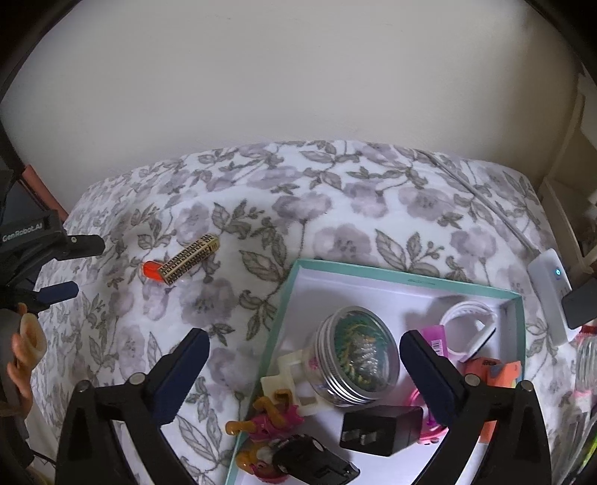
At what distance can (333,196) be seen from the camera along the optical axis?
27.5 cm

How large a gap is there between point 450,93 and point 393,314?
0.35 meters

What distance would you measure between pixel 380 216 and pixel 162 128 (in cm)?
49.3

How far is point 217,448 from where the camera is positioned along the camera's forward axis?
0.500 feet

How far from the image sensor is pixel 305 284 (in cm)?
22.0

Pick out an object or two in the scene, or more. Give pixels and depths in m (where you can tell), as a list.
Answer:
- white band (466, 325)
- white power bank (552, 295)
- teal-rimmed box (287, 299): 0.197 m
- black plug adapter (381, 429): 0.102 m
- clear lid (355, 358)
- black toy (313, 463)

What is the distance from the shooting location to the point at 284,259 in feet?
0.80

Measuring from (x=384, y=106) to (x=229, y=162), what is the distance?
0.28 m

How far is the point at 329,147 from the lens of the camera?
332 mm

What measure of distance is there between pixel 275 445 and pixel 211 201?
307 mm

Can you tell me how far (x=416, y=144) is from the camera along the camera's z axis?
322 millimetres

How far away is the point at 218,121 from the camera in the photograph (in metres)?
0.36

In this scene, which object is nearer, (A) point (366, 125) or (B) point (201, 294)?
(B) point (201, 294)

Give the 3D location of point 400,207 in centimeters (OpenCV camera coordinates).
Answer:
(11.7, -6.6, 25.3)

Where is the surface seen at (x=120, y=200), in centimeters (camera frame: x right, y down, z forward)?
(-42.4, -14.4, 39.6)

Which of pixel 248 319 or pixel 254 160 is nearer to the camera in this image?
pixel 248 319

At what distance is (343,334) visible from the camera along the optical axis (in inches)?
5.63

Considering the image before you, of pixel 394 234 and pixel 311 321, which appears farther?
pixel 394 234
